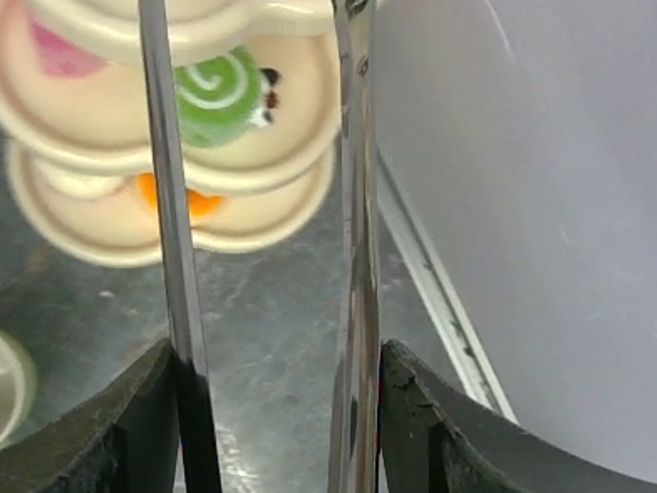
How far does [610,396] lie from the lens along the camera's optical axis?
480 mm

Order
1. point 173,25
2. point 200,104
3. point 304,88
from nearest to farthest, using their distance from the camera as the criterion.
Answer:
point 173,25, point 200,104, point 304,88

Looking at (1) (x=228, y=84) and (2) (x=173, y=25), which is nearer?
(2) (x=173, y=25)

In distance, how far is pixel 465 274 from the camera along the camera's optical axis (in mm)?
588

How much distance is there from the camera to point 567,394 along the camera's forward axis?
530 millimetres

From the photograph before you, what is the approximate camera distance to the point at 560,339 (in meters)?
0.50

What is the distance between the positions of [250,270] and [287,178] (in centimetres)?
15.3

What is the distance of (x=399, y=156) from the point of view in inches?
23.30

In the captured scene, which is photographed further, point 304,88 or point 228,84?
point 304,88

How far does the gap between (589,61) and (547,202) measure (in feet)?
0.35

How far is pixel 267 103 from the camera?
1.249ft

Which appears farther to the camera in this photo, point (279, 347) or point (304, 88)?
point (279, 347)

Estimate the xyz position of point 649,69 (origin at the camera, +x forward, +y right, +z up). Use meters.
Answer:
(0.339, 0.159, 0.088)

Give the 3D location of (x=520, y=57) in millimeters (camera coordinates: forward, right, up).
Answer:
(417, 118, 116)

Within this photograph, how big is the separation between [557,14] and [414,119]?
185mm

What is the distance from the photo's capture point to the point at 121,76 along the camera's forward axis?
1.251 feet

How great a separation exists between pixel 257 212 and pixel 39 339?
7.51 inches

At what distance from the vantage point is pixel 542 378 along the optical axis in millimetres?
553

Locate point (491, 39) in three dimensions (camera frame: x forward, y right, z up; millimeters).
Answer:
(433, 104, 132)

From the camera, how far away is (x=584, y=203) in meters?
0.42

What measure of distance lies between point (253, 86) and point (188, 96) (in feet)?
0.12

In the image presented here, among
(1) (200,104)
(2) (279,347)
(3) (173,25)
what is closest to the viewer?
(3) (173,25)

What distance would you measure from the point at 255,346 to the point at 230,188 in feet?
0.59
